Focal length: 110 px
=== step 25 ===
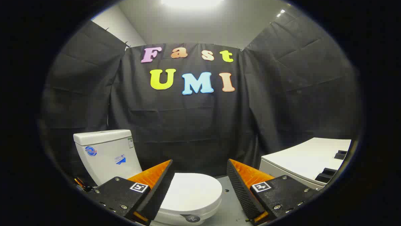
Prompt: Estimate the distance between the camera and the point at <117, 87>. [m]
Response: 1.1

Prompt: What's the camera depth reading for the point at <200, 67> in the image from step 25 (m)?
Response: 1.5

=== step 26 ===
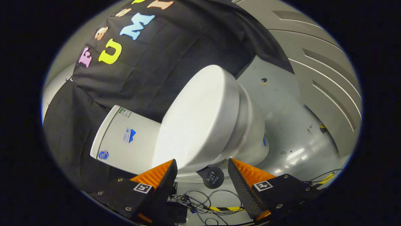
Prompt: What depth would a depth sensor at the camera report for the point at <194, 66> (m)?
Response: 1.0

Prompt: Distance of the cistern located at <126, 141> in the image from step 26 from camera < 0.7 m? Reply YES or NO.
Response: YES

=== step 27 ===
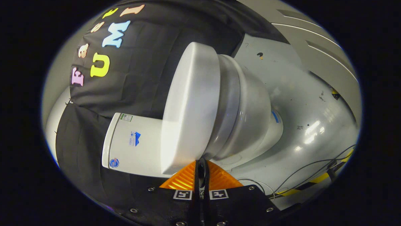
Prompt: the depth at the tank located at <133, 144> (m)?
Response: 0.4

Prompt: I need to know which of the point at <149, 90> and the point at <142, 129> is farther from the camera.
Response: point at <149, 90>

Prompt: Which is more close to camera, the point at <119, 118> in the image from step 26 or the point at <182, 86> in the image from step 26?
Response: point at <119, 118> in the image from step 26

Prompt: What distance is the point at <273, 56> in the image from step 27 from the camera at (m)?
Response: 0.5

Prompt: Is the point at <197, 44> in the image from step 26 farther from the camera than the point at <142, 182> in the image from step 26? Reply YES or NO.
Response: YES

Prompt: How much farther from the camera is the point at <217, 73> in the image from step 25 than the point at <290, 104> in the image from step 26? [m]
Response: 1.0

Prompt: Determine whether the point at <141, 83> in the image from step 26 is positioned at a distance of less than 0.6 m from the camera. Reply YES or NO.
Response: NO

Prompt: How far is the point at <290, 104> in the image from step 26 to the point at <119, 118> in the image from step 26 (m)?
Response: 0.9

